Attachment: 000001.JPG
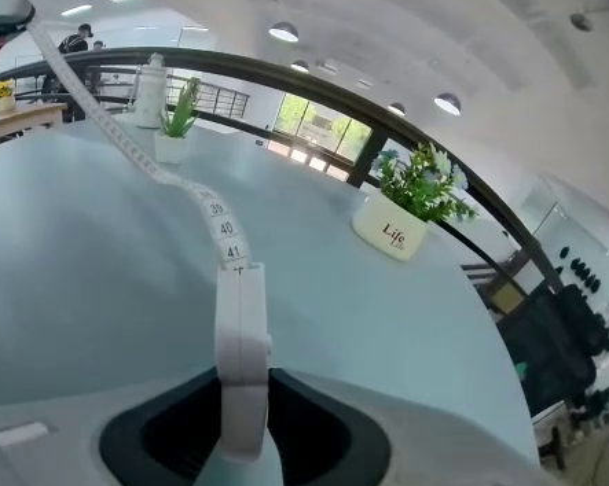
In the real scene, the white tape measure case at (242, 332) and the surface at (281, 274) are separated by one hundred eighteen millimetres, point to point.
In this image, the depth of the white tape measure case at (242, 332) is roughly eighty-six millimetres.
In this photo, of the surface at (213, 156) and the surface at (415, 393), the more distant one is the surface at (213, 156).
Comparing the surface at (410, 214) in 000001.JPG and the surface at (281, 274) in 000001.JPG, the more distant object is the surface at (410, 214) in 000001.JPG.
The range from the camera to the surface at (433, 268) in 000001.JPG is four hundred forty-one millimetres.
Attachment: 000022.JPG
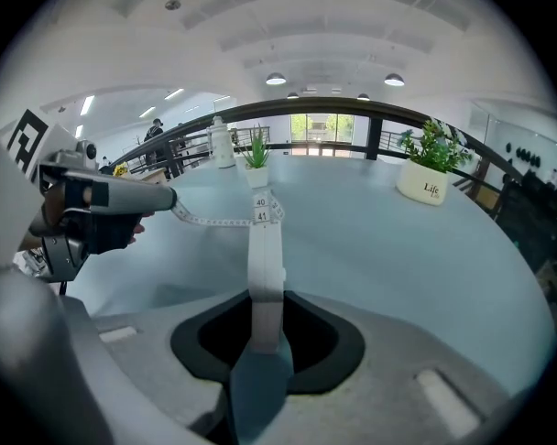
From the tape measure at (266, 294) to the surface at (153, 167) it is one thousand six hundred fourteen millimetres.
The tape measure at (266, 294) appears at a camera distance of ninety millimetres.
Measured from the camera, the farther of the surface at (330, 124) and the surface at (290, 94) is the surface at (330, 124).
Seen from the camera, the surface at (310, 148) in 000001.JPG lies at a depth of seven hundred sixty-one millimetres.
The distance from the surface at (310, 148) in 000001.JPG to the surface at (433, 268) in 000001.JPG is five hundred seventy millimetres.
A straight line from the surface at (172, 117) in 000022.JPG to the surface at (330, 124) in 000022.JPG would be six thousand one hundred seventy-four millimetres long.
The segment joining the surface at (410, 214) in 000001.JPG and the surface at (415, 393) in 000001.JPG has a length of two hundred fifty-two millimetres.
